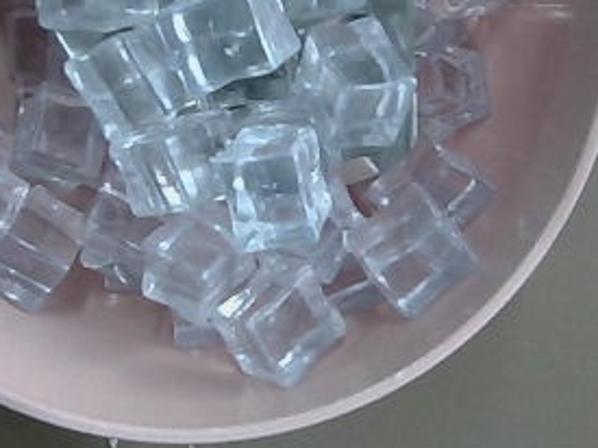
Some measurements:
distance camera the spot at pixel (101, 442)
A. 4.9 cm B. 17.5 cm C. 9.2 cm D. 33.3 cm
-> D. 33.3 cm
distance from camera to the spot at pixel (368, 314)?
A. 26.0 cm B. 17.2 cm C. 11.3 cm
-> A. 26.0 cm
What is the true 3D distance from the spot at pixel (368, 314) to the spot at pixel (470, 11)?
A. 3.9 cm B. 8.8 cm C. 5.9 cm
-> B. 8.8 cm
